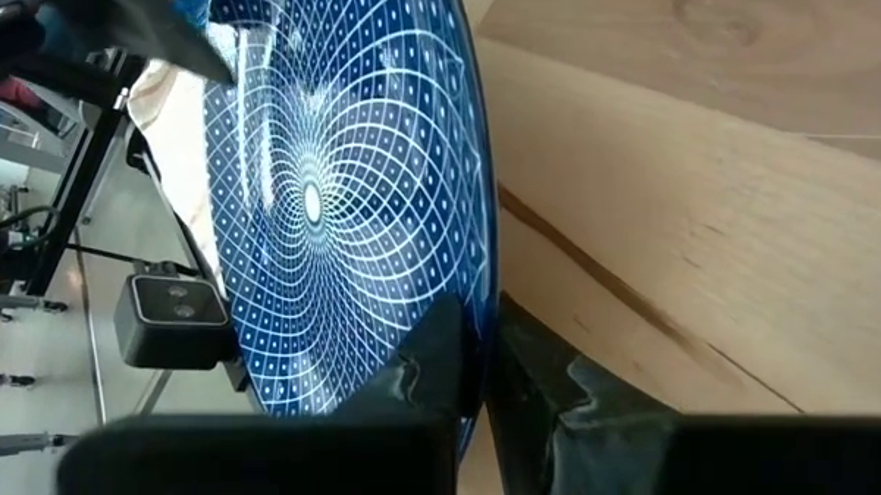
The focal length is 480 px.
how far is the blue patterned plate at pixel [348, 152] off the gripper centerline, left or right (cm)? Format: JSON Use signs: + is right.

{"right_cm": -3.9}

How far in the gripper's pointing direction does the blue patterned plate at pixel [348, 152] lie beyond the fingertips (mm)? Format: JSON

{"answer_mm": 69}

